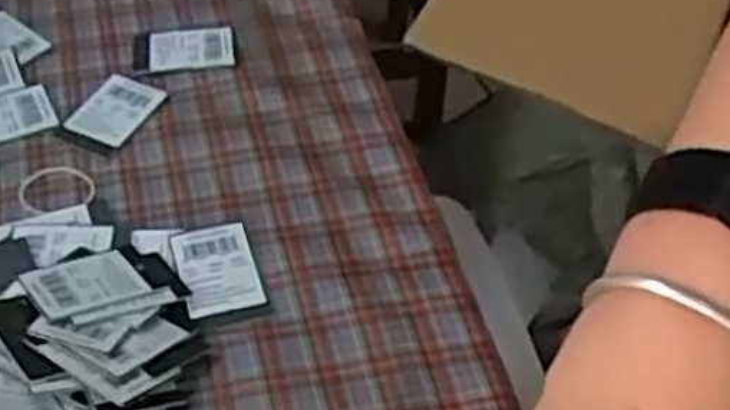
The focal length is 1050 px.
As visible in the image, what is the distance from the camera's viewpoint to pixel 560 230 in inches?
47.35

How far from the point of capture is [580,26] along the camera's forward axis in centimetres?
69.9

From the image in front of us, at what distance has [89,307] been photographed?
0.379 m

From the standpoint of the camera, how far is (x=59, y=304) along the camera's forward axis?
37.6cm

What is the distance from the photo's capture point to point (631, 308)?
11.78 inches

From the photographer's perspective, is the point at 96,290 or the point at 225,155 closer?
the point at 96,290

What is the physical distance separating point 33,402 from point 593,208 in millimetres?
904

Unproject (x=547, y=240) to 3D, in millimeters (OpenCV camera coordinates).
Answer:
(206, 40, 1196)

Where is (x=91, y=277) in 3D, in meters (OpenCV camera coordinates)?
(-0.104, 0.027, 0.393)

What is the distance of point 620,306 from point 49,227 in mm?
235

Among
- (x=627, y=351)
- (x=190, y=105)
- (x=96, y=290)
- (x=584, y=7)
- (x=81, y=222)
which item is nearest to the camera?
(x=627, y=351)

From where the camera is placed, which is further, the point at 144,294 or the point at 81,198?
the point at 81,198

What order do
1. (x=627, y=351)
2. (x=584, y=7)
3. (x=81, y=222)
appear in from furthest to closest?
(x=584, y=7)
(x=81, y=222)
(x=627, y=351)

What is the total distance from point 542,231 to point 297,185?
0.787m

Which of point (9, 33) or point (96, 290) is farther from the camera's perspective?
point (9, 33)

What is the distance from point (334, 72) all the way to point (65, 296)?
181mm

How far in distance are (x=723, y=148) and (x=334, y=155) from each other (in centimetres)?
19.8

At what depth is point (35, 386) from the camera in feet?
1.151

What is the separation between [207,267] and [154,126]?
0.090 m

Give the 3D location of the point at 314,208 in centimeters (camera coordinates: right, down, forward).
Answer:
(-2.1, 0.2, 44.0)

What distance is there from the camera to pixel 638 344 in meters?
0.295

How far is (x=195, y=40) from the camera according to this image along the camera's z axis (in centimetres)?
51.0

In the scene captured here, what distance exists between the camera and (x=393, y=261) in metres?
0.422
